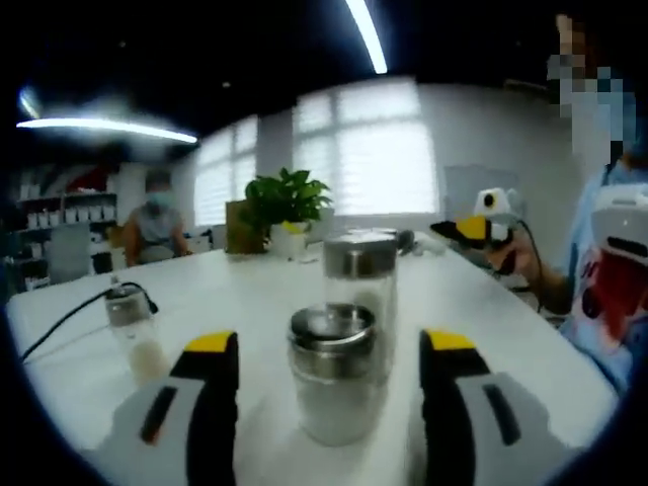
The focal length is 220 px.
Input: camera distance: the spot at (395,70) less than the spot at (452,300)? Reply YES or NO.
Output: NO
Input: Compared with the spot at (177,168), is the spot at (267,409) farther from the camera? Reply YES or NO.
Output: NO
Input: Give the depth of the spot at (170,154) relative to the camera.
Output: The spot at (170,154) sits about 381 centimetres away.
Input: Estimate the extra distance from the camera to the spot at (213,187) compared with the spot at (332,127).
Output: That's about 91 centimetres.
